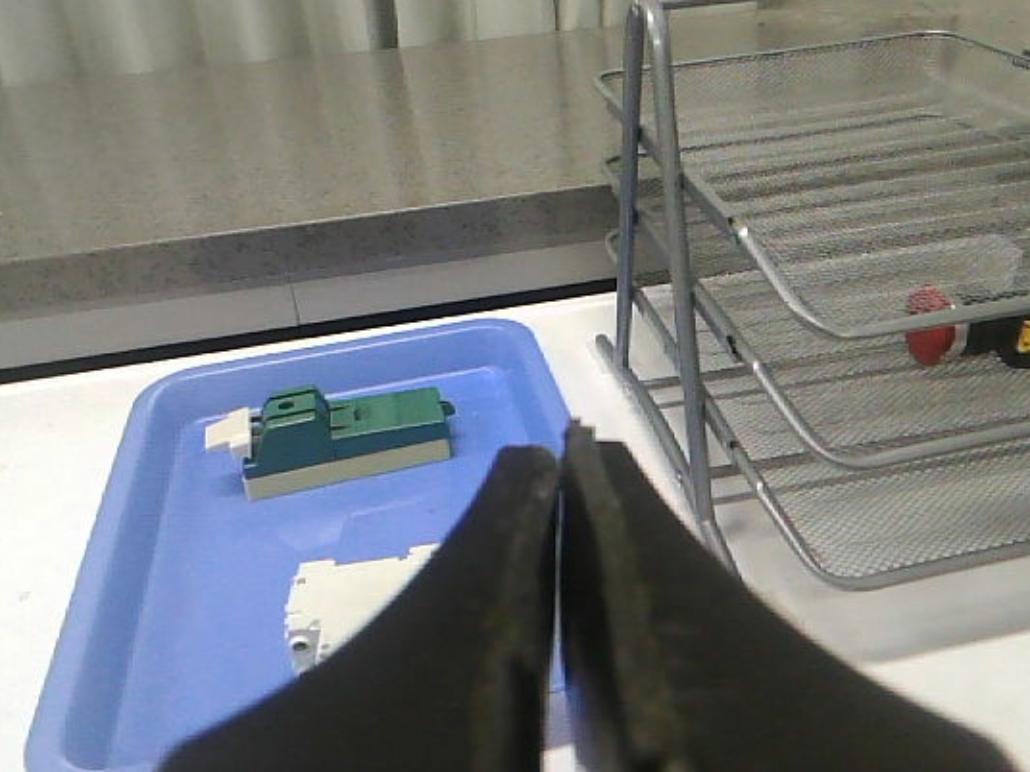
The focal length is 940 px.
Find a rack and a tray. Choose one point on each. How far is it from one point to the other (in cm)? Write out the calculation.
Rack: at (863, 216), depth ≈ 47.3 cm
Tray: at (135, 640), depth ≈ 45.7 cm
Gap across the image ≈ 41.1 cm
Depth gap = 47.3 - 45.7 = 1.6 cm
Straight-line distance = sqrt(gap across the image^2 + depth gap^2) = sqrt(41.1^2 + 1.6^2) = 41.1 cm
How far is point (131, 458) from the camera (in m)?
0.553
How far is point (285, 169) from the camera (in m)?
0.808
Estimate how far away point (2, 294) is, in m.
0.670
